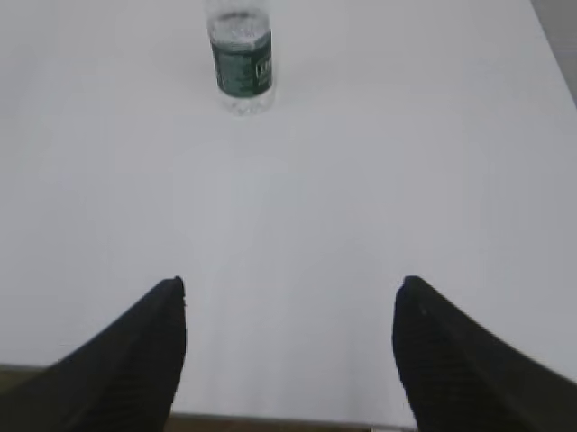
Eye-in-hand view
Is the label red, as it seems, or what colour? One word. Green
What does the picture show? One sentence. A gripper's two dark fingers are open over a pale surface, with a clear, green-labelled bottle standing farther away.
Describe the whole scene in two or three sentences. A clear bottle with a dark green label stands on a pale, mostly empty surface, with its top cut off by the edge of the photo. Two dark gripper fingers reach in from the bottom left and bottom right. A strip of brown shows below the near edge of the surface.
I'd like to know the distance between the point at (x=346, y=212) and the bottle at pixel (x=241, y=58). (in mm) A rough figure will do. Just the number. 177
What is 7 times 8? It's 56.
